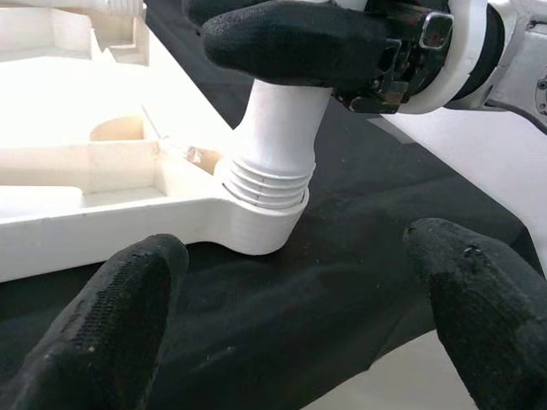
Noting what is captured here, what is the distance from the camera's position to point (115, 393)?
0.06 metres

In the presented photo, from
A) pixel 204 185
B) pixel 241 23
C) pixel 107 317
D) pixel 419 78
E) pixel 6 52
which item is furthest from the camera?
pixel 6 52

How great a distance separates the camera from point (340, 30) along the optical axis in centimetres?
11.3

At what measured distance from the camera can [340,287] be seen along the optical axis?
23.5cm

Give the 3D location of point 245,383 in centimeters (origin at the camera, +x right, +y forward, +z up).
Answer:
(-1.5, 19.0, -9.5)

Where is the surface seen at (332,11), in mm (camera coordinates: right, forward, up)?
(19, 113, 62)

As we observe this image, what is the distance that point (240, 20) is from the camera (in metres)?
0.10

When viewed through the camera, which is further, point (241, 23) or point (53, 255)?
point (53, 255)

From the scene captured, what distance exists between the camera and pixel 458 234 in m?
0.08

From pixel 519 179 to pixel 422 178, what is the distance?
9.0 cm

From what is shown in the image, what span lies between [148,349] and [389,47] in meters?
0.12

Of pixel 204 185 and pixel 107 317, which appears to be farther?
pixel 204 185

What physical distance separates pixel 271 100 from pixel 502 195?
310 millimetres

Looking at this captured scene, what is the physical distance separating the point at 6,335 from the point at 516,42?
0.26 metres

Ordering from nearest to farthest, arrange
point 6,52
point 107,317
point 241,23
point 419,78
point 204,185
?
point 107,317, point 241,23, point 419,78, point 204,185, point 6,52

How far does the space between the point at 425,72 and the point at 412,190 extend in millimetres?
237

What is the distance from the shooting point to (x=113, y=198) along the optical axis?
0.724 ft

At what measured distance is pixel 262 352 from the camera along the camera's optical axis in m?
0.19

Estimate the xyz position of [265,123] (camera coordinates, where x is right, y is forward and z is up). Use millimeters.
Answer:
(-4, 181, 41)

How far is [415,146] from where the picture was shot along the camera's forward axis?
0.44 meters

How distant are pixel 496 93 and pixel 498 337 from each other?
0.513 feet

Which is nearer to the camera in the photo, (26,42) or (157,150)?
(157,150)

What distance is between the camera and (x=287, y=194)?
197 millimetres
